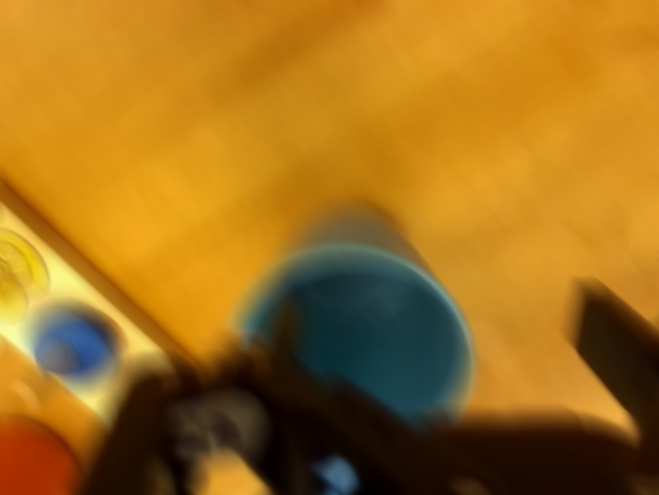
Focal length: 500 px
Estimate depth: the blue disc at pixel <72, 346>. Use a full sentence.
The blue disc at pixel <72, 346> sits 23.9 centimetres from the camera.
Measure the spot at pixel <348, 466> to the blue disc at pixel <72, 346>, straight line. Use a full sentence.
The actual distance between the spot at pixel <348, 466> and the blue disc at pixel <72, 346> is close to 19.8 centimetres.
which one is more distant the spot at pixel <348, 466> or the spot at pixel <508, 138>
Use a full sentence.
Looking at the spot at pixel <348, 466> and the spot at pixel <508, 138>, the one further back is the spot at pixel <508, 138>.
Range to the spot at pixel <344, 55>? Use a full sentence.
In camera coordinates, the spot at pixel <344, 55> has a depth of 20.7 centimetres.
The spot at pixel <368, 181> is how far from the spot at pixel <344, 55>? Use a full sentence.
The Euclidean distance from the spot at pixel <344, 55> to the spot at pixel <368, 181> measures 5.4 centimetres.
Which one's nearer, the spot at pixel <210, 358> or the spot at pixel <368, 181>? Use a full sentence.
In the comparison between the spot at pixel <210, 358> and the spot at pixel <368, 181>, the closer to the camera is the spot at pixel <368, 181>.
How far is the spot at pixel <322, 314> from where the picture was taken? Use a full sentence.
The distance from the camera to the spot at pixel <322, 314> is 24.3 centimetres.
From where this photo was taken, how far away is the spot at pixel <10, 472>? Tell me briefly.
The spot at pixel <10, 472> sits 25.0 centimetres from the camera.
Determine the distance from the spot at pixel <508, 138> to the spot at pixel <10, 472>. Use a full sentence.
Measured in 3D, the distance from the spot at pixel <508, 138> to the spot at pixel <10, 472> is 28.0 centimetres.
